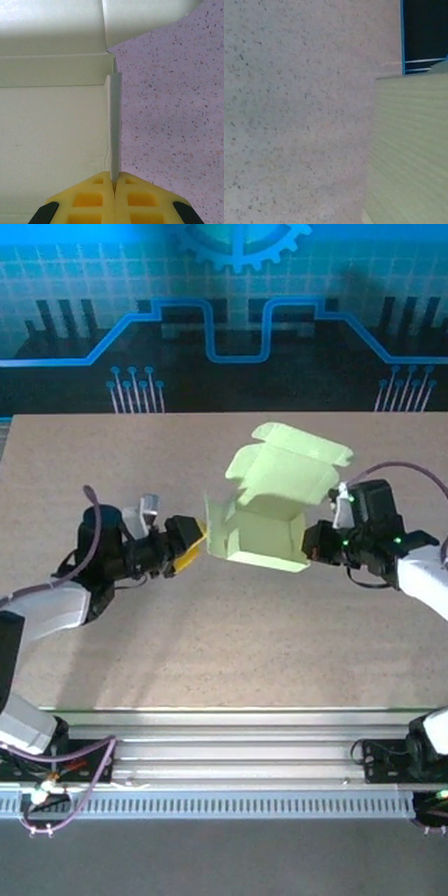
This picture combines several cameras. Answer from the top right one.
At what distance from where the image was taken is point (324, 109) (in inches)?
15.84

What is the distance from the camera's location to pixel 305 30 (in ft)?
1.23

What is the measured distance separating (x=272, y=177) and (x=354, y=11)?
287mm

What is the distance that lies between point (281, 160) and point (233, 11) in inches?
5.00

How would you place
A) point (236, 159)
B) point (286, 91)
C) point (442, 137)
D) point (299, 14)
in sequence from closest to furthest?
point (442, 137)
point (236, 159)
point (286, 91)
point (299, 14)

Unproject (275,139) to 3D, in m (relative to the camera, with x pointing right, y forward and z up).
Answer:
(-0.051, 0.315, -0.024)

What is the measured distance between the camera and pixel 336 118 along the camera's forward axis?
429mm

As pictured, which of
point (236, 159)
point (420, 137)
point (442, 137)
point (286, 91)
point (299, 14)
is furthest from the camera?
point (299, 14)

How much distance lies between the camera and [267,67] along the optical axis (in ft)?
1.02

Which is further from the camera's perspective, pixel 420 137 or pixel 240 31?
pixel 240 31

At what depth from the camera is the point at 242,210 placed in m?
0.27

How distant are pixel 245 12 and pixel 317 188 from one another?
7.36 inches

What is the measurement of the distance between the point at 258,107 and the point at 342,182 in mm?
180

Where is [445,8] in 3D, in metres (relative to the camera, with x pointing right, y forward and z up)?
(0.230, 0.755, 0.216)

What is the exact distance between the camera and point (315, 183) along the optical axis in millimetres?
373

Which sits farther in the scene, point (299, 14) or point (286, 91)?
point (299, 14)

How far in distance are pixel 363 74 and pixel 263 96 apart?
0.24m

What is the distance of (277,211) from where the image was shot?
1.025ft

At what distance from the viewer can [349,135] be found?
0.46 meters

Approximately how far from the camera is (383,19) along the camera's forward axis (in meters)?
0.62

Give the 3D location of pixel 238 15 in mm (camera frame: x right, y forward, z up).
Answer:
(-72, 281, 72)

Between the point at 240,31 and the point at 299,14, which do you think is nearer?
the point at 240,31

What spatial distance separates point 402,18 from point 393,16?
0.11m
